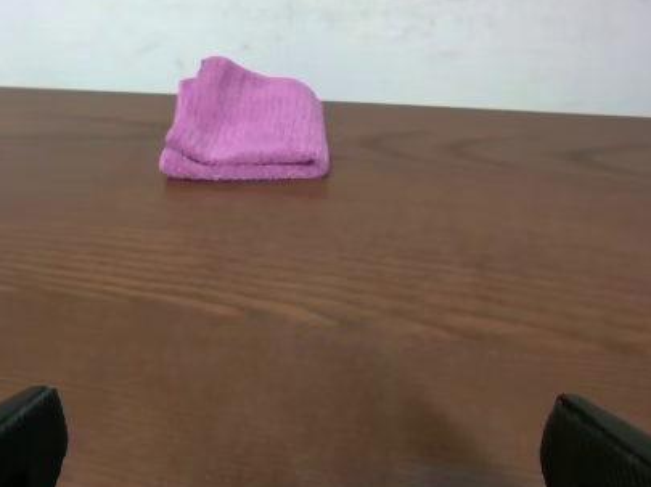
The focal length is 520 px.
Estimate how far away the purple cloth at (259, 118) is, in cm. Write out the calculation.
Real size ≈ 13.8 cm
Opposite edges: (174, 118), (323, 118)
Apparent size = 323 − 174 = 149 px
Depth = focal length × real size / apparent size = 520 × 13.8 / 149 = 48.2 cm
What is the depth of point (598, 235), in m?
0.40
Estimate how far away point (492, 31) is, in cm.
58.1
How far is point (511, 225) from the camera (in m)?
0.41
